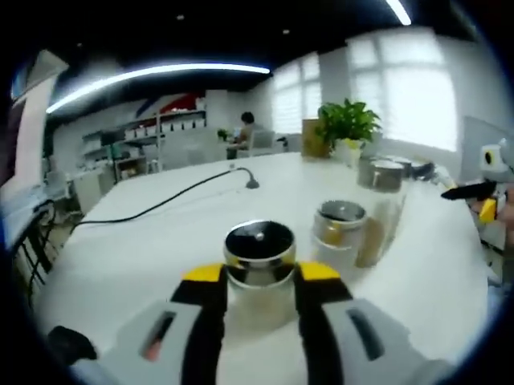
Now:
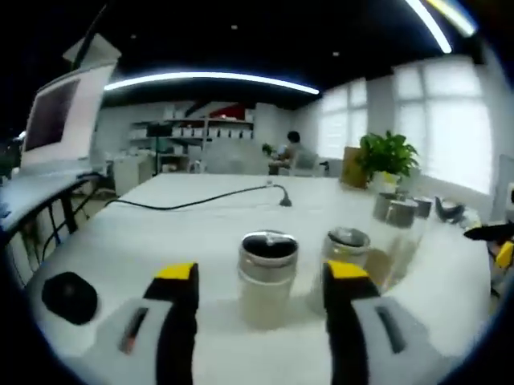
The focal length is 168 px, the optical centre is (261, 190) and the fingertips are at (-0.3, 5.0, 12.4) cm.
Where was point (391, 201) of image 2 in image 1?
[376, 166]
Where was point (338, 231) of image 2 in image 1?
[328, 206]
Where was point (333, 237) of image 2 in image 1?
[324, 213]
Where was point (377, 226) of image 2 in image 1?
[363, 194]
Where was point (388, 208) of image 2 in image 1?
[373, 173]
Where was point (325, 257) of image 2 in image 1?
[317, 237]
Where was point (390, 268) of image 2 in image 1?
[384, 233]
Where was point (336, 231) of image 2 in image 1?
[326, 206]
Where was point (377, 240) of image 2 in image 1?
[367, 208]
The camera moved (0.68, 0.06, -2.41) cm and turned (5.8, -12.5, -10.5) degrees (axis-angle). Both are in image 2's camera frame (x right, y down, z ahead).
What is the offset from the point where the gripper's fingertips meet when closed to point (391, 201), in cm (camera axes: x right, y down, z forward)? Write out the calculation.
Match in image 1: (376, 166)
Lens distortion: too large to triangulate
Depth by eye ≈ 13.2 cm
Right of the camera ≈ 13.1 cm
Down from the camera ≈ 1.2 cm
From the fingertips = (right, down, depth) − fingertips = (13.1, 1.2, 13.2) − (-0.3, 5.0, 12.4) = (13.4, -3.8, 0.8) cm
Between the fingers? no
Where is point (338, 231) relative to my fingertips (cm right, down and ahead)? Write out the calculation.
Match in image 1: (328, 206)
Lens distortion: too large to triangulate
Depth by eye ≈ 14.2 cm
Right of the camera ≈ 7.2 cm
Down from the camera ≈ 3.8 cm
From the fingertips = (right, down, depth) − fingertips = (7.2, 3.8, 14.2) − (-0.3, 5.0, 12.4) = (7.5, -1.2, 1.8) cm
Between the fingers? no
